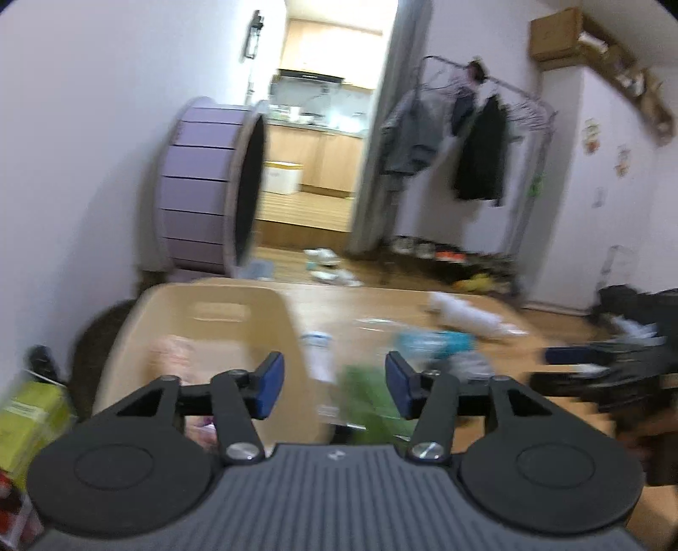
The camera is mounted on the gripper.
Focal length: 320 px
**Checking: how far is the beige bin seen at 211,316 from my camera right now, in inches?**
12.2 in

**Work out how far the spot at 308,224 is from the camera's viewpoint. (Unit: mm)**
2237 mm

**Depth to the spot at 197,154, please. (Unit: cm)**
93.5 cm

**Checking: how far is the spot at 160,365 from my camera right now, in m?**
0.228 m

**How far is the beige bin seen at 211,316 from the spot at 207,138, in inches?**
35.0 in

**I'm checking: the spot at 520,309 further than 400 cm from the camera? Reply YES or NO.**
NO

